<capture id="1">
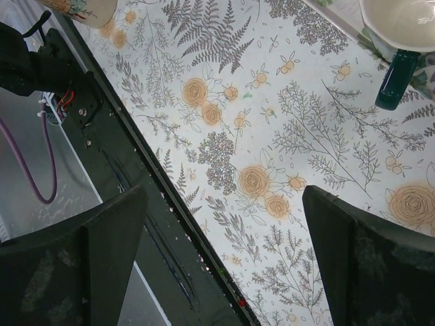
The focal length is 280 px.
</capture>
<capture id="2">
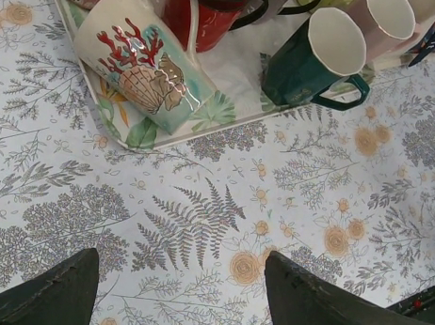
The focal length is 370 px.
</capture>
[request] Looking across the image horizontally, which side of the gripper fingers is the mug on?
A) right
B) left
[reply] A)
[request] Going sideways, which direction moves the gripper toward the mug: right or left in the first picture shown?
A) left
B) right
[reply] B)
